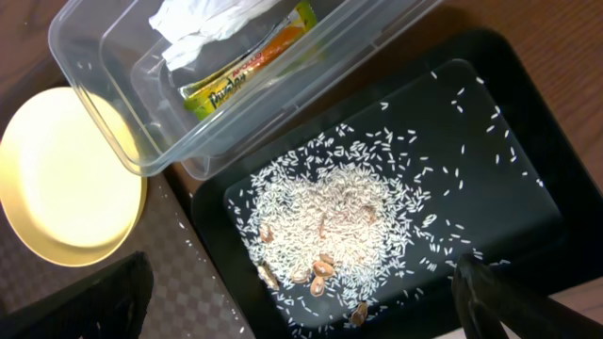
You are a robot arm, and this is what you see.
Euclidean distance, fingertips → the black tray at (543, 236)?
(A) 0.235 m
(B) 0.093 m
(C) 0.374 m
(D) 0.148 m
(A)

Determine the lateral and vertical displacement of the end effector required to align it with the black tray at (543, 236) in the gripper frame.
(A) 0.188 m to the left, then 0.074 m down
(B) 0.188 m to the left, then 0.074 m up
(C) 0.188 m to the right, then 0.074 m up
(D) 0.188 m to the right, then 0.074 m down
(D)

